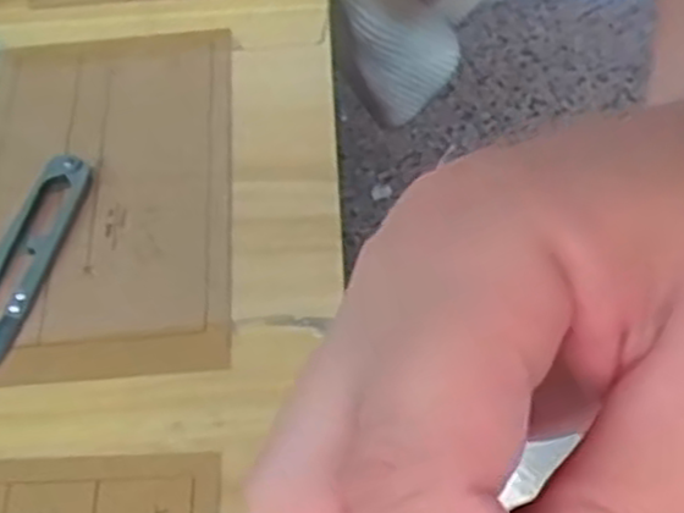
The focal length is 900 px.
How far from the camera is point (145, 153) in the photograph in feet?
1.172

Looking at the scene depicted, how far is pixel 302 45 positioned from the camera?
391 mm

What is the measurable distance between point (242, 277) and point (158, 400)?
0.180ft

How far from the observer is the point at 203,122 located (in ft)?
1.204

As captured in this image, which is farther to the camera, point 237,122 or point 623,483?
point 237,122

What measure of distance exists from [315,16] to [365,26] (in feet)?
0.173

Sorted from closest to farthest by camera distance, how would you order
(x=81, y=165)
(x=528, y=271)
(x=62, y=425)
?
(x=528, y=271), (x=62, y=425), (x=81, y=165)

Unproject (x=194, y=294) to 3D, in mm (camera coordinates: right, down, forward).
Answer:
(-52, 14, 318)

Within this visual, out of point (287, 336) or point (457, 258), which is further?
point (287, 336)

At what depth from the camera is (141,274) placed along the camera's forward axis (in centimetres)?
32.4

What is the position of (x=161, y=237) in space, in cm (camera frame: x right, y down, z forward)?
(-6.7, -0.7, 33.4)

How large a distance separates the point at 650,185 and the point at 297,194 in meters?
0.228

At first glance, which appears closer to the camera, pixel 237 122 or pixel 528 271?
pixel 528 271

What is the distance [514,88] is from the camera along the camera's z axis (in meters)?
1.392

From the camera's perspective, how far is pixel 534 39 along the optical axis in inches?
57.83

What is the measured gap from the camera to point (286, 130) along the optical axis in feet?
1.201

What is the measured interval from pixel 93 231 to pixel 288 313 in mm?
84

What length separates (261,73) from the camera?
38.9 cm

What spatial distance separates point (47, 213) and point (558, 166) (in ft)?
0.834

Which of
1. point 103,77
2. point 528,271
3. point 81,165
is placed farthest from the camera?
point 103,77

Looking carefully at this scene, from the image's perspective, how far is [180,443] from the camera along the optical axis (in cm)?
28.6

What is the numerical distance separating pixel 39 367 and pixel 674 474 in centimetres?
23.8

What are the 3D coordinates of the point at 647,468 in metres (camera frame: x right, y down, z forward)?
(0.040, 0.028, 0.119)
